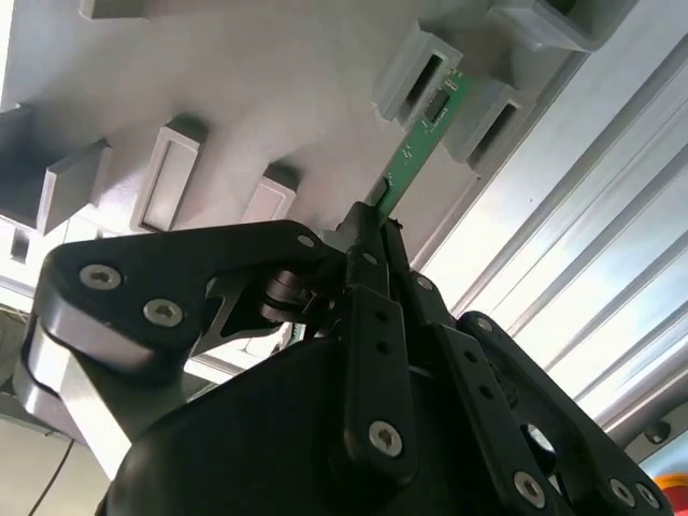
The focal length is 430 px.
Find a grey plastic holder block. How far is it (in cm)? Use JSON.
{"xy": [424, 58], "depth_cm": 15.9}
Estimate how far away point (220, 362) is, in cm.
28.1
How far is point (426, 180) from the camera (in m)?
0.209
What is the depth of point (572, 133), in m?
0.201
